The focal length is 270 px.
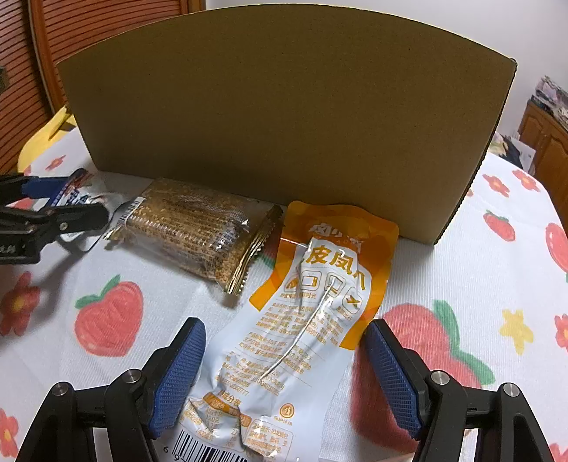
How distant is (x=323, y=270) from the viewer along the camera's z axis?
0.389 ft

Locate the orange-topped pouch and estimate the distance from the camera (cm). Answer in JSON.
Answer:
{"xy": [305, 336], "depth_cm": 9.9}

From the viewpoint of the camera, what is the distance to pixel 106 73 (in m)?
0.13

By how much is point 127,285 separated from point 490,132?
0.664 ft

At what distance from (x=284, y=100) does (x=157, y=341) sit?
130 mm

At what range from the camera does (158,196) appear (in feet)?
0.49

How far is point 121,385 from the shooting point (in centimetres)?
6.1

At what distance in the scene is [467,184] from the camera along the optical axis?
0.11 m

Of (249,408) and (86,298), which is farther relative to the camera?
(86,298)

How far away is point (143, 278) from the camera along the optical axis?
0.447ft

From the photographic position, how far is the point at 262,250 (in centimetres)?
14.8

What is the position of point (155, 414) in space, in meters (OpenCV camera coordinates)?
(-0.037, 0.051, 0.057)

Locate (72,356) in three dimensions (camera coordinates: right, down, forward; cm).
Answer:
(-11.5, 6.4, 10.0)

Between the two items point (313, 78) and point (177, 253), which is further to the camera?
point (177, 253)

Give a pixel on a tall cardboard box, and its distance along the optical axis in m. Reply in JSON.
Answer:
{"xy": [284, 112], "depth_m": 0.123}

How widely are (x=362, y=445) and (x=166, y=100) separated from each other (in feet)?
0.66

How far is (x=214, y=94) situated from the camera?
4.96 inches

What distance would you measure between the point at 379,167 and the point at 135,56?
6.01 inches

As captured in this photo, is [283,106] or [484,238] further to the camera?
[484,238]
